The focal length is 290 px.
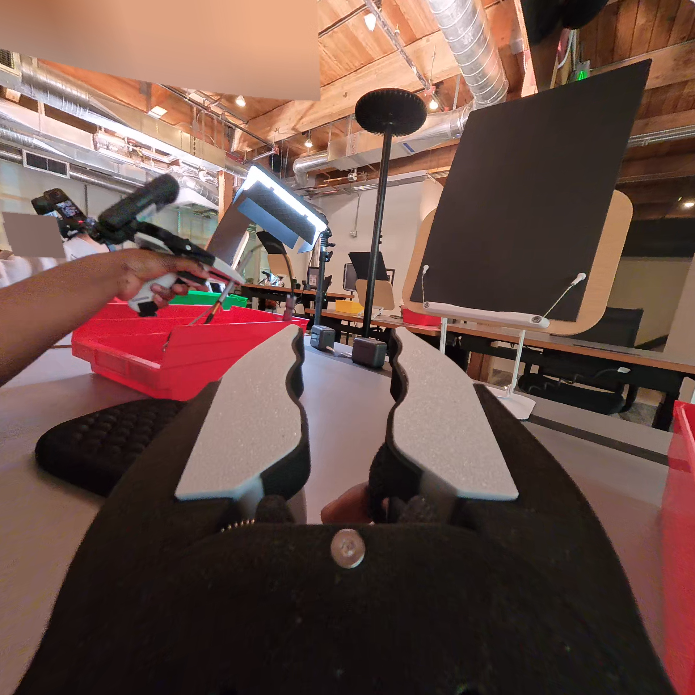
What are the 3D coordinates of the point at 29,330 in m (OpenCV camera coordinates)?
(-0.319, -0.017, 0.292)

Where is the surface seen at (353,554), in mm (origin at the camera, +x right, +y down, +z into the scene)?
(1, 37, 52)

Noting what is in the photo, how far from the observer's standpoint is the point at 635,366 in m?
1.334

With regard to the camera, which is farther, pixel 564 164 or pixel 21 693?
pixel 564 164

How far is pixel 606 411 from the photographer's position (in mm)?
1593

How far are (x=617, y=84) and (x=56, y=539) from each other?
2.889 ft

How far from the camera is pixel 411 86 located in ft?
9.950

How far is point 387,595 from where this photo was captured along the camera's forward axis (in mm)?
45

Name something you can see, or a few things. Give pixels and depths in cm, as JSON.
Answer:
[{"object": "grey worktop", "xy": [346, 406], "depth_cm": 43.3}, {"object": "white stand", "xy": [484, 314], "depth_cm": 51.3}]

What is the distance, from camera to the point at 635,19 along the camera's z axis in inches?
98.44

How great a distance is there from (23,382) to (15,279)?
38.4cm

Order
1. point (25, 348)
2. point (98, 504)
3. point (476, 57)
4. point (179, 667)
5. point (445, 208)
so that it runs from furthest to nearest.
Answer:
point (476, 57)
point (445, 208)
point (25, 348)
point (98, 504)
point (179, 667)

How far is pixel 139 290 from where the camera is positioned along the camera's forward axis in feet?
1.287

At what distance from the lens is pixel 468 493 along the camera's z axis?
6.3 centimetres

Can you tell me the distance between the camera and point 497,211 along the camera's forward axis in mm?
544

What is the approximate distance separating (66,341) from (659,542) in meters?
0.895

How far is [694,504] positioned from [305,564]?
0.667 ft

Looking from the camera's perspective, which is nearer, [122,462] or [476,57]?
[122,462]
